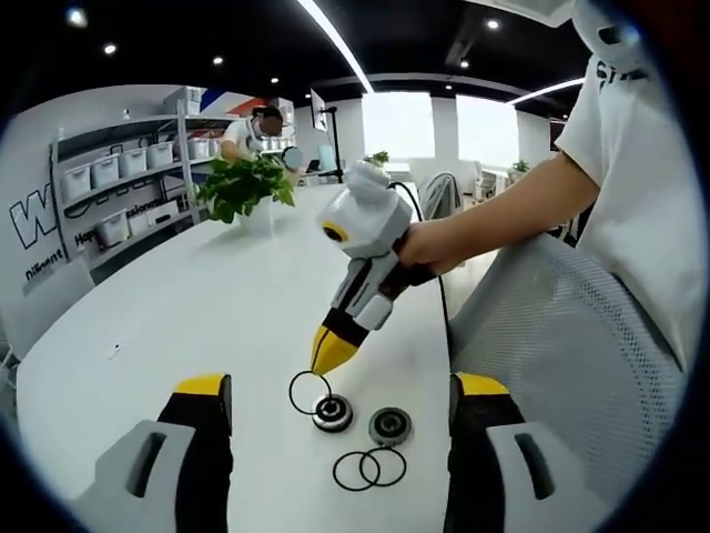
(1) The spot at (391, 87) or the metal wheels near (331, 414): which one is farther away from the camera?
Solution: the spot at (391, 87)
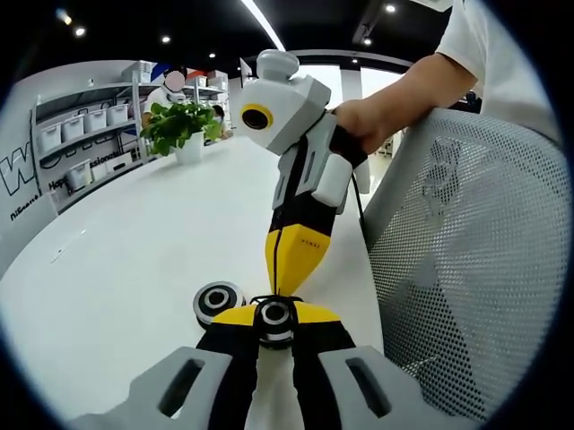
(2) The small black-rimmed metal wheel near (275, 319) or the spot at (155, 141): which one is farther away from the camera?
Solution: the spot at (155, 141)
